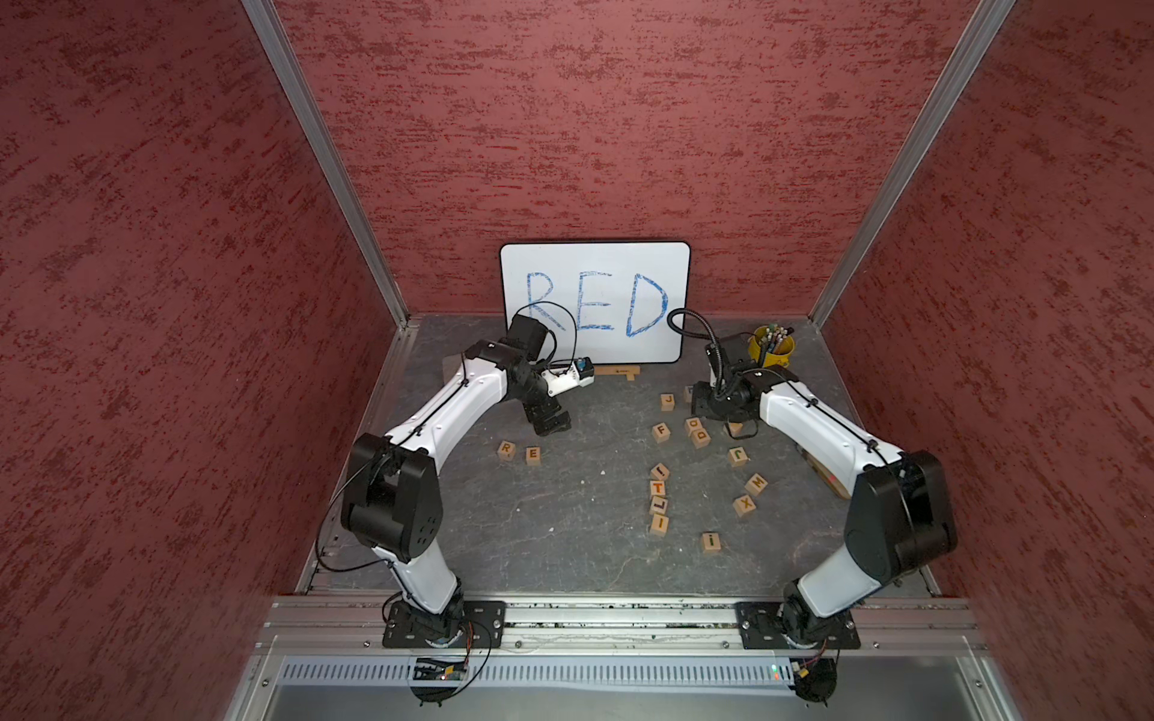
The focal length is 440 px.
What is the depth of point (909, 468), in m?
0.49
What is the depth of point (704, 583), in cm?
80.4
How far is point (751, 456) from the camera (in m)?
0.96
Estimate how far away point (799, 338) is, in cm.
119.5
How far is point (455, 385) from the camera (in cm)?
56.8
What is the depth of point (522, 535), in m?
0.86
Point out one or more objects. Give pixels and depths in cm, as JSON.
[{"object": "wooden block letter R", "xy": [506, 450], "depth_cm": 94.1}, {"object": "wooden block letter F", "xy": [662, 433], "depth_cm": 96.7}, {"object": "wooden block small i", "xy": [711, 541], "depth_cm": 82.3}, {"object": "wooden block lower I", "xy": [660, 522], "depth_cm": 84.3}, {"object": "wooden block letter X", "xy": [742, 506], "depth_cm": 86.7}, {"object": "wooden whiteboard stand", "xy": [630, 371], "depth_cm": 105.4}]
